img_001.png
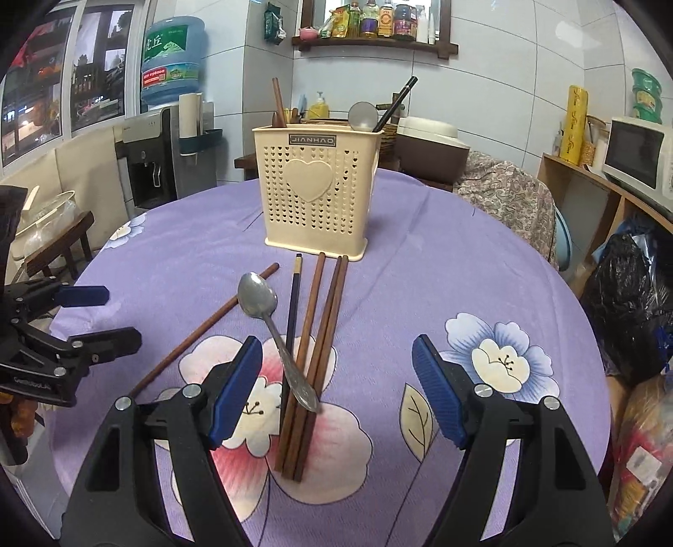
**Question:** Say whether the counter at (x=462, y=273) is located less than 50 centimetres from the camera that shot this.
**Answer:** yes

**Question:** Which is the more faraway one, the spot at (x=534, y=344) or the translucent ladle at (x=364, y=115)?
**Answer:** translucent ladle at (x=364, y=115)

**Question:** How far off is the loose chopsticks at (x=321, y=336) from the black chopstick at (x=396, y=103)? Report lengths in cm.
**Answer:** 27.6

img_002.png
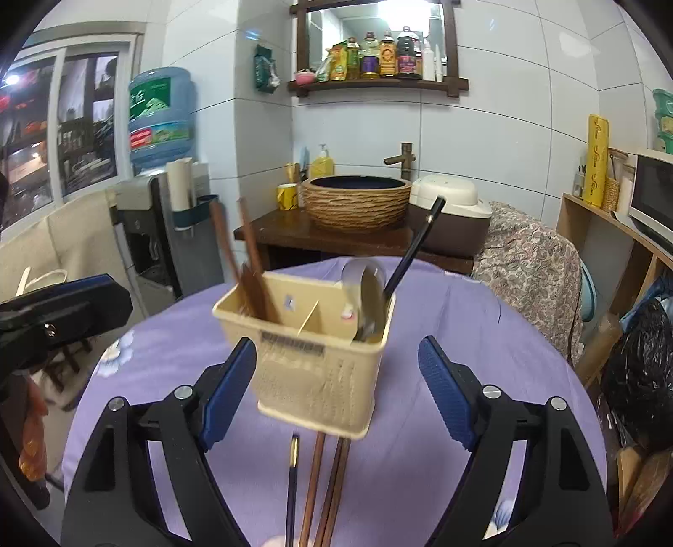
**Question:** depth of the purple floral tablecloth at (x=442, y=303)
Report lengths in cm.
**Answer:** 43.9

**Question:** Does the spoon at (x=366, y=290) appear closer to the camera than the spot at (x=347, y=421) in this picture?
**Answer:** yes

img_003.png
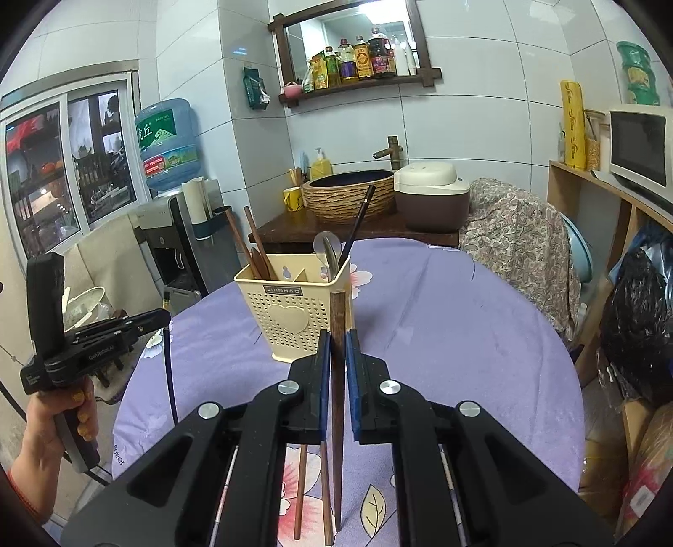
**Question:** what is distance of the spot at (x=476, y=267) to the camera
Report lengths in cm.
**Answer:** 50.5

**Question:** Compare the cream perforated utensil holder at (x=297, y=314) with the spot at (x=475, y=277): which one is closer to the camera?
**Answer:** cream perforated utensil holder at (x=297, y=314)

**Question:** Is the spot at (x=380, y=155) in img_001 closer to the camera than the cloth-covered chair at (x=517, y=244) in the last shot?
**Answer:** no

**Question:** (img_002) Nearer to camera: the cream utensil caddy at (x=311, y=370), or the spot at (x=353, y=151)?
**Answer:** cream utensil caddy at (x=311, y=370)

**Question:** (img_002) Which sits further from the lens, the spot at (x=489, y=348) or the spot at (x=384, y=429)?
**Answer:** spot at (x=489, y=348)

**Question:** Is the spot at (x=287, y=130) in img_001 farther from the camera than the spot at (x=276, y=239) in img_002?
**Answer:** no

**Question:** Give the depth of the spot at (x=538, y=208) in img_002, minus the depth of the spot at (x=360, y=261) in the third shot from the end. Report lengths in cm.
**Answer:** 53.8

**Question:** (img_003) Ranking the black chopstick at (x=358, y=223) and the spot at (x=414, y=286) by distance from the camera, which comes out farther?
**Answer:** spot at (x=414, y=286)

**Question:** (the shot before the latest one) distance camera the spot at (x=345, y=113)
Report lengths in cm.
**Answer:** 98.3

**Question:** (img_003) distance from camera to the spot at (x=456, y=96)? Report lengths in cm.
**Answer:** 83.8

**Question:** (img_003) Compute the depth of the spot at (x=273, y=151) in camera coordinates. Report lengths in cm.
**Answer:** 110.8

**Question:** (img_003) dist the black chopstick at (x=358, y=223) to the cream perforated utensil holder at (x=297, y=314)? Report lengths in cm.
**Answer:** 13.3

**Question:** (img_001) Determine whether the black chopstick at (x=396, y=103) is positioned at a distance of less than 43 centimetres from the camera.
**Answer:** yes

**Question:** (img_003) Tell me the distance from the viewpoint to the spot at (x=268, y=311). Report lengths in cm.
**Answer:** 32.8

